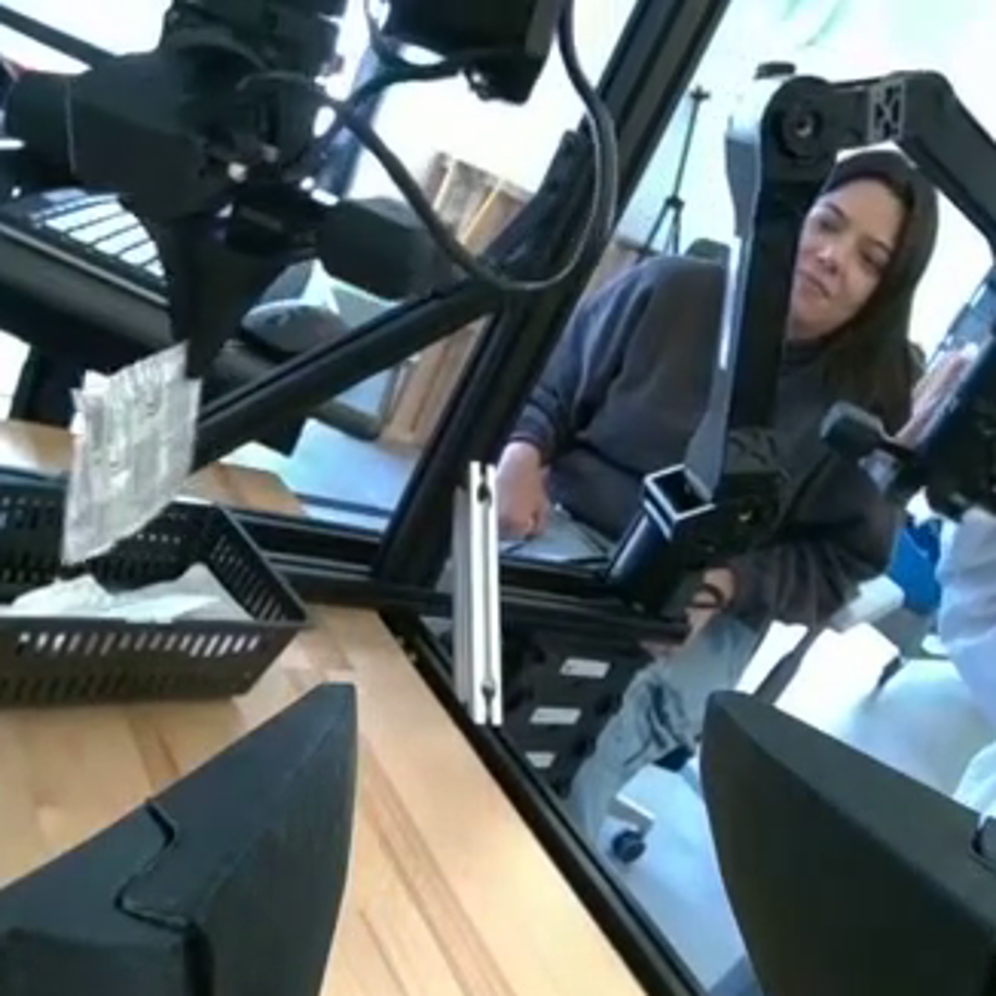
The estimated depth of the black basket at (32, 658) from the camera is 40 cm.
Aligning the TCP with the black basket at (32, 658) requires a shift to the left.
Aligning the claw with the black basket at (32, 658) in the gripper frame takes 17 cm left and 12 cm down.
